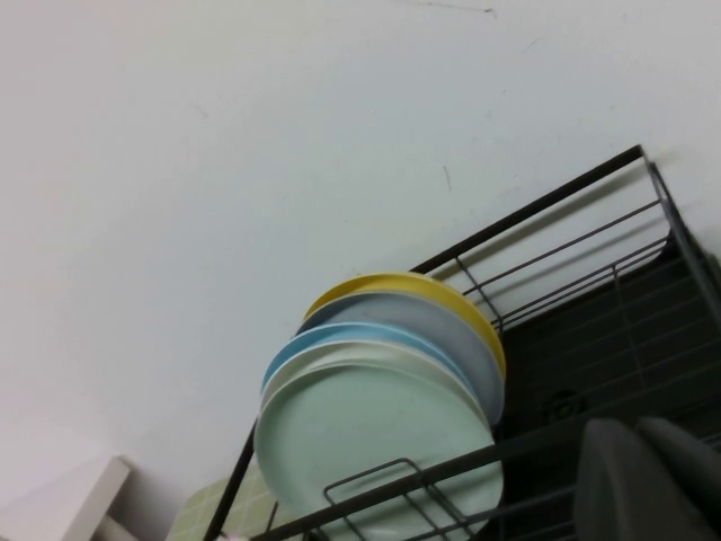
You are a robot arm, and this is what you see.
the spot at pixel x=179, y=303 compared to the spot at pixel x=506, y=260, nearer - the spot at pixel x=506, y=260
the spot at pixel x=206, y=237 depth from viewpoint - 75 cm
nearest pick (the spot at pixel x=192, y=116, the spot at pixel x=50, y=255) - the spot at pixel x=192, y=116
